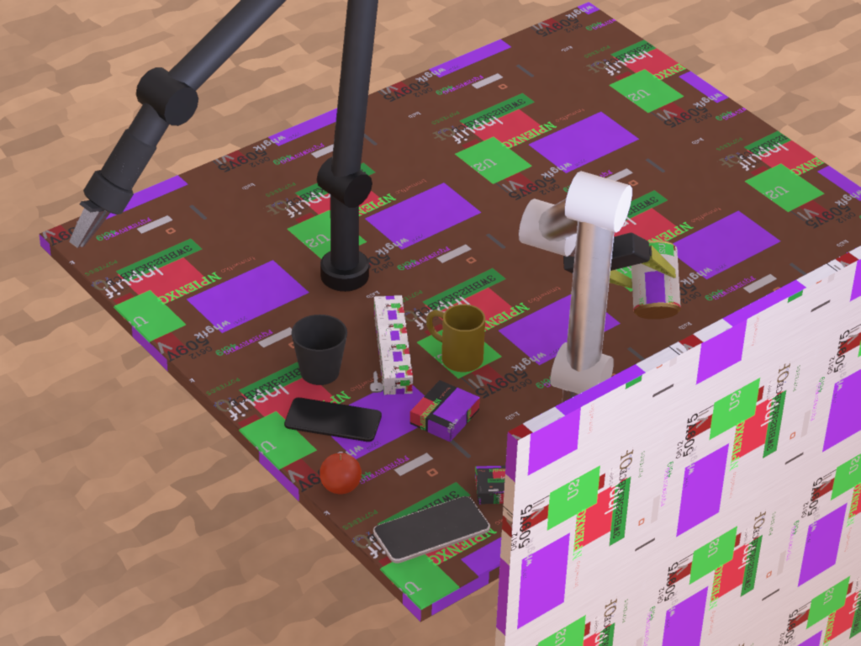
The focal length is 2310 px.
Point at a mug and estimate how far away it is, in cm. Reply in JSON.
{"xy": [460, 336], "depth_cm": 362.3}
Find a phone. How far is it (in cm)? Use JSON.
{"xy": [430, 529], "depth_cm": 339.4}
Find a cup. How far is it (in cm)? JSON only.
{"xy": [319, 347], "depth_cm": 367.0}
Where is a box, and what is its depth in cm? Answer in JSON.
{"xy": [490, 484], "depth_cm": 344.7}
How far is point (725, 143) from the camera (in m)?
4.152
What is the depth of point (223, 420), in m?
3.593
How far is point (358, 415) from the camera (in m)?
3.577
